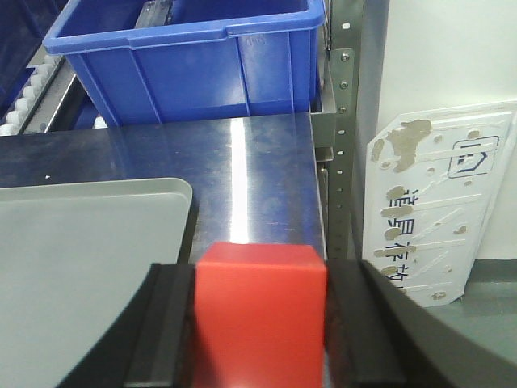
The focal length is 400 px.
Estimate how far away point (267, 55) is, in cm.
50.7
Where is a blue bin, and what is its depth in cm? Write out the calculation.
Pixel: (230, 58)
Edge pixels: (70, 63), (316, 63)
Apparent size = 316 - 70 = 246 px
Actual size ≈ 31.4 cm
Distance from the camera = focal length × actual size / apparent size = 400 × 31.4 / 246 = 51.1 cm
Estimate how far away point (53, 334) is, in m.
0.35
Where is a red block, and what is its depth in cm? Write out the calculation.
Pixel: (259, 305)
Edge pixels: (195, 315), (323, 316)
Apparent size = √((323 - 195)² + (316 - 315)²) = 128 px
Actual size ≈ 3.2 cm
Distance from the camera = focal length × actual size / apparent size = 400 × 3.2 / 128 = 10.0 cm
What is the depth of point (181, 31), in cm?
47.8
